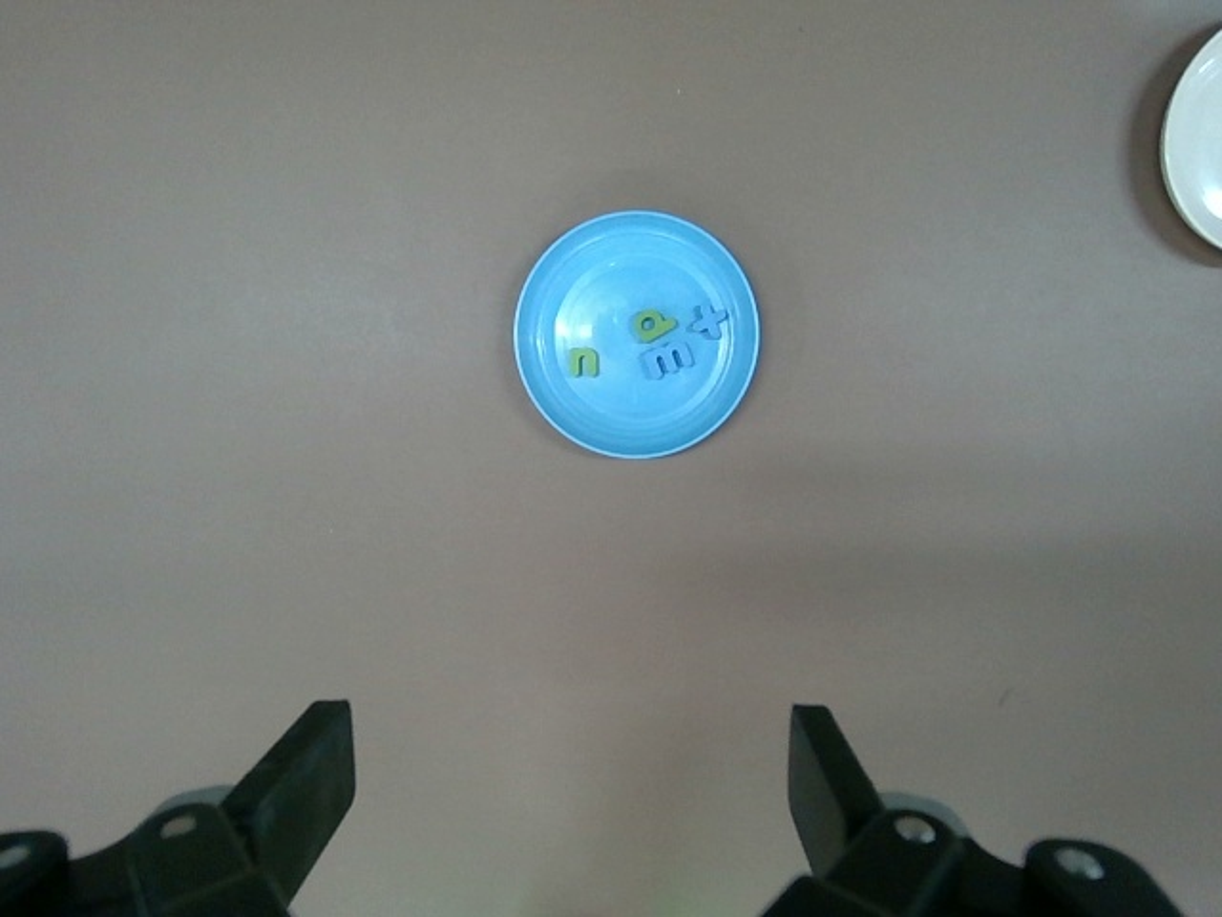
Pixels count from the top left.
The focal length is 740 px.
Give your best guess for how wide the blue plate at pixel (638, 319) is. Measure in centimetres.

My estimate is 19.9 cm.

